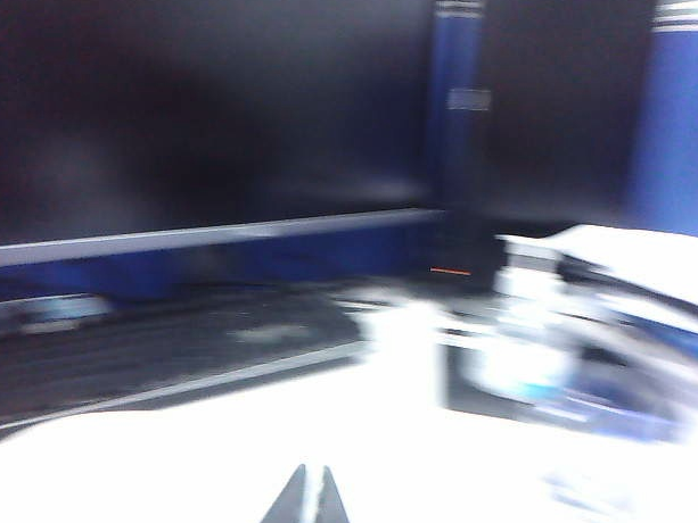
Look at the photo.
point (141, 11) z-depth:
45.6cm
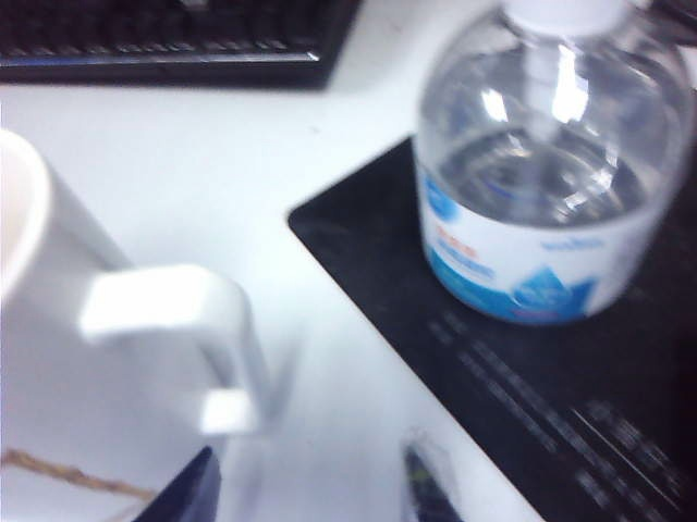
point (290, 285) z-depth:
22.6cm
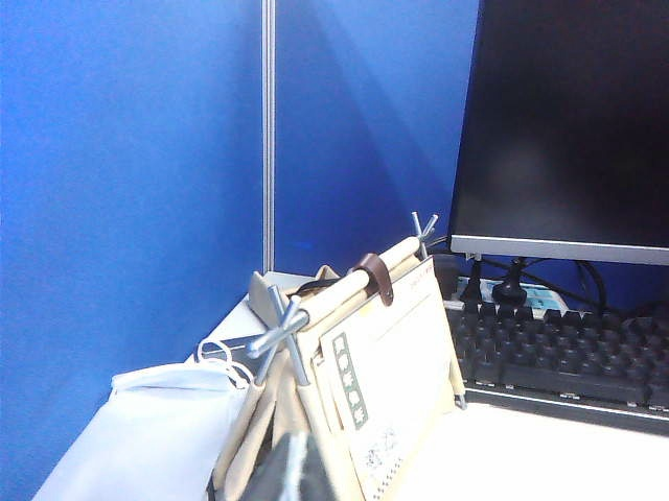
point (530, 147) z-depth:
40.9cm
